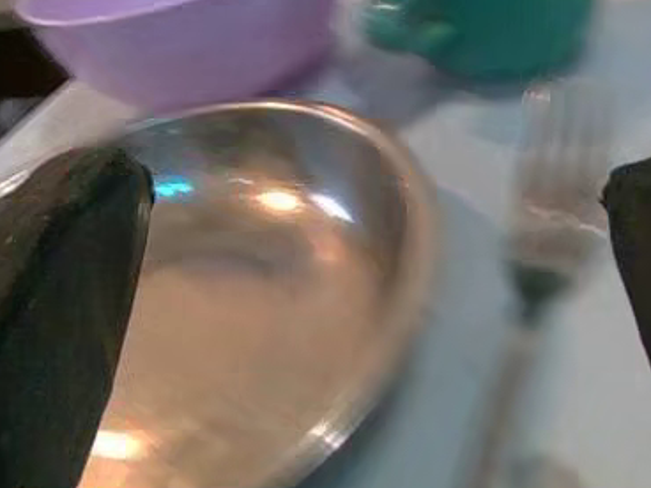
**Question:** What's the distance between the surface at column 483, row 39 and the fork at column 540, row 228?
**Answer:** about 7.0 cm

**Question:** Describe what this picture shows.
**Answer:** A blurry close-up from a gripper with dark fingers shows a shiny metal bowl, a fork, a purple container and a green item on a pale surface.

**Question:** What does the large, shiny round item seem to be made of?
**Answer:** It seems to be made of polished metal.

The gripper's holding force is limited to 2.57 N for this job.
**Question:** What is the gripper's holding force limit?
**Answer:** 2.57 N

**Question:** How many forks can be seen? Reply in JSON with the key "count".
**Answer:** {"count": 1}

